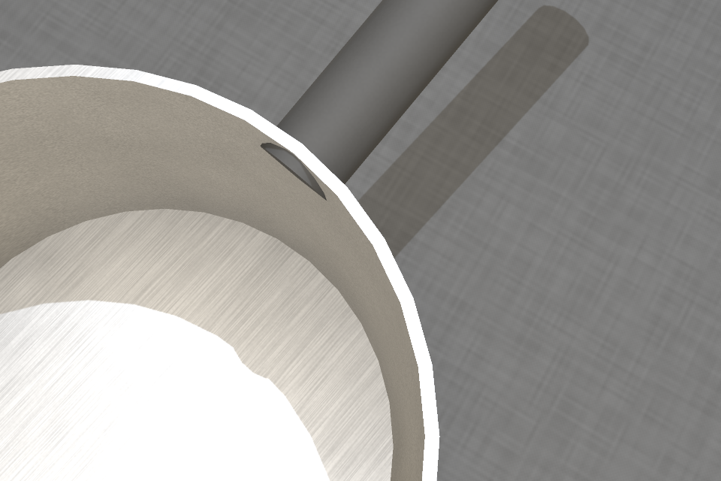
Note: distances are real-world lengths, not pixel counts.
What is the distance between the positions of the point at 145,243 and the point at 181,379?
4.9cm

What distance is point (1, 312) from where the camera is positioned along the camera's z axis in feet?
0.849

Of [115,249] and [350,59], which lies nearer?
[350,59]

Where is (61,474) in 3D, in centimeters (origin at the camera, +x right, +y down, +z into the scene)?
(-9.5, 7.4, 24.4)

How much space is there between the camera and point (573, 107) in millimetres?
285

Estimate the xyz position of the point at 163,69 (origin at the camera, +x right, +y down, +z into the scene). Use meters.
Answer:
(-0.074, -0.064, 0.289)

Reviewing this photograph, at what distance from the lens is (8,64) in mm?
289

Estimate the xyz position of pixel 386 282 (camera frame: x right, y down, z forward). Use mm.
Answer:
(6, 10, 175)

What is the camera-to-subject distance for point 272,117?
0.930 ft

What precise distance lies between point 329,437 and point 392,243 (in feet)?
0.227

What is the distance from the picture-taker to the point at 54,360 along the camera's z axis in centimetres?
25.4

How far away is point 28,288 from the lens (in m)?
0.261

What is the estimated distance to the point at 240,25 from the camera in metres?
0.294

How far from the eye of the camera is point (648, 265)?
268 mm

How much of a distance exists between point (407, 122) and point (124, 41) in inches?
4.40

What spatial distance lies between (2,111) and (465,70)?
16.4 centimetres

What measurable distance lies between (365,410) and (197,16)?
0.161m

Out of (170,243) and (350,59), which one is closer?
(350,59)

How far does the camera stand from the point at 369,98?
0.588 ft

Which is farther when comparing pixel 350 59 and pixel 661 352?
pixel 661 352

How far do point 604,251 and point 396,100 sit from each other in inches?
4.81
